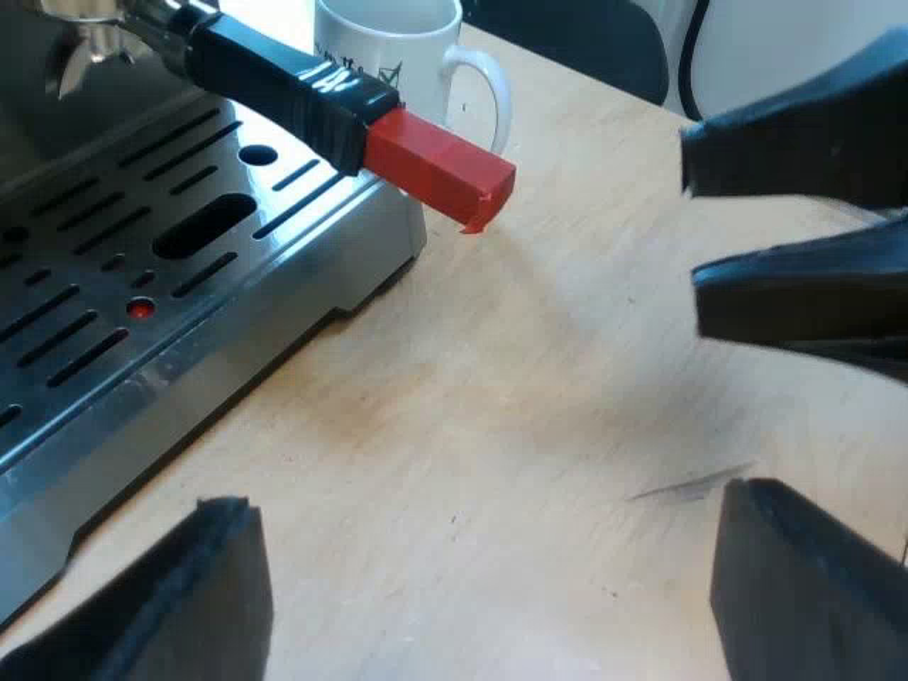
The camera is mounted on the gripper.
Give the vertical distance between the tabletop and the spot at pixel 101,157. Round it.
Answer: Its height is 6cm.
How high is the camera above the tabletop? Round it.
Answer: The camera is at 31cm.
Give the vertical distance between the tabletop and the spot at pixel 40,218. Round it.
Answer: Its height is 6cm.
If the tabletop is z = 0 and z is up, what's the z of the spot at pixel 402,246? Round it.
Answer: It's 3cm up.
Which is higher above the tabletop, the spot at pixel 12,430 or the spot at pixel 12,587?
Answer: The spot at pixel 12,430 is higher.
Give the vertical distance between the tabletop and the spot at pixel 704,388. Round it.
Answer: Its height is 0cm.
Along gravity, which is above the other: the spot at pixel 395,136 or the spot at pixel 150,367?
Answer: It's the spot at pixel 395,136.
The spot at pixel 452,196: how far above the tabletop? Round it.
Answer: It's 15cm up.
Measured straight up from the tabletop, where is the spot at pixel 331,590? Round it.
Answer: It's 0cm up.
